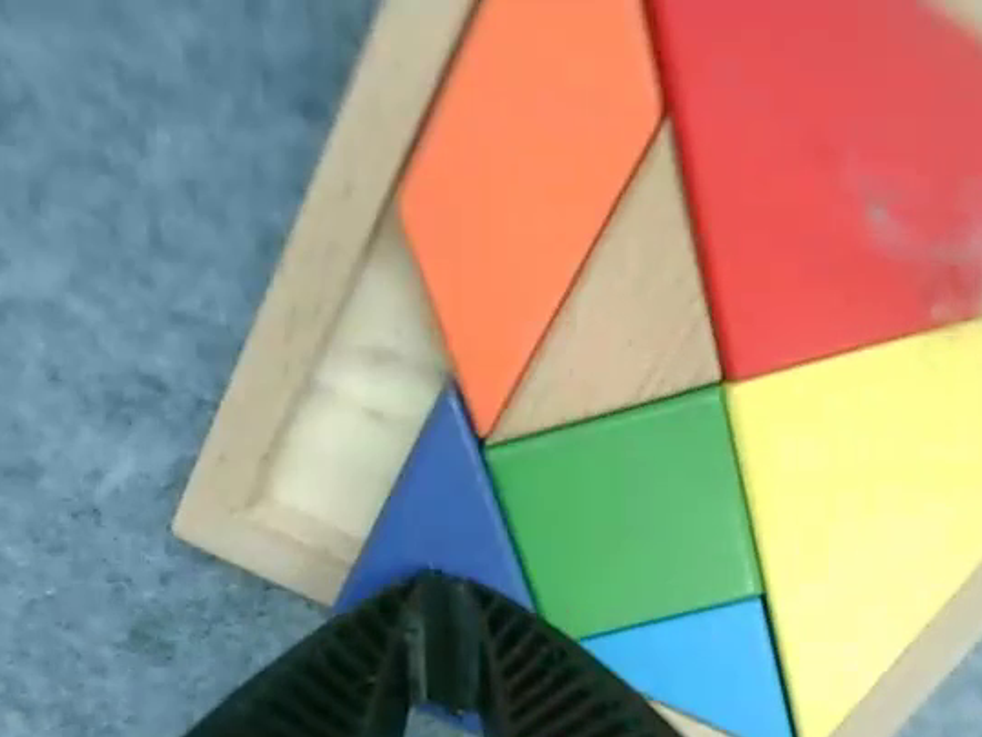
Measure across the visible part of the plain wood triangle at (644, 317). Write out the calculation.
Physical span ~ 2.2 cm
Edge pixels: (577, 280), (716, 357)
Span in the image = sqrt((716 - 577)**2 + (357 - 280)**2) = 159 px
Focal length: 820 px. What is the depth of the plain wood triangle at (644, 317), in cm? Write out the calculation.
Depth = focal length * physical span / span in the image = 820 * 2.2 / 159 = 11.3 cm
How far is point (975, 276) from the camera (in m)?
0.107
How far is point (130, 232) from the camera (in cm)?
11.8
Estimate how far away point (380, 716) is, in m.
0.097
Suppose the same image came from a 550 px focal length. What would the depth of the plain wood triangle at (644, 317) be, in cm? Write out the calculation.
Depth = focal length * physical span / span in the image = 550 * 2.2 / 159 = 7.6 cm
